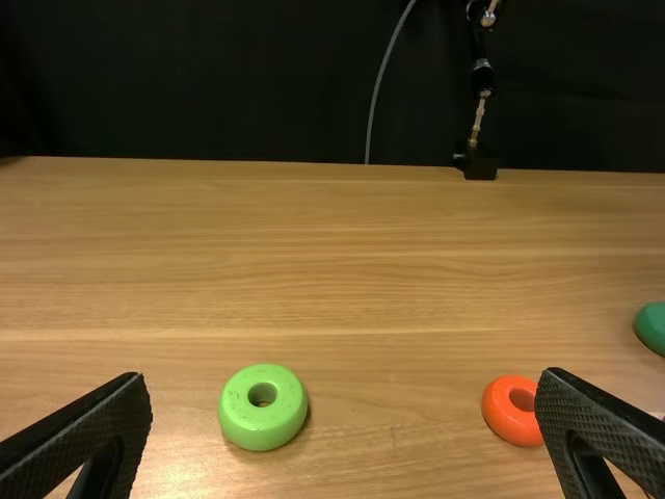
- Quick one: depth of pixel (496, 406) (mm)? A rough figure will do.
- About 242 mm.
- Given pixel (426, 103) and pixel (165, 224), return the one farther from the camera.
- Pixel (426, 103), by depth.
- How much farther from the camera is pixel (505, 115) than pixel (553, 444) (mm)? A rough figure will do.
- The gap is 621 mm.
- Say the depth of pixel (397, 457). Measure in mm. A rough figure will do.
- 230 mm.
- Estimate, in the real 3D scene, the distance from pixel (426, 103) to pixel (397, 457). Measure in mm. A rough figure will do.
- Estimated: 573 mm.
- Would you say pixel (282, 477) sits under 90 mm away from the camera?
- No
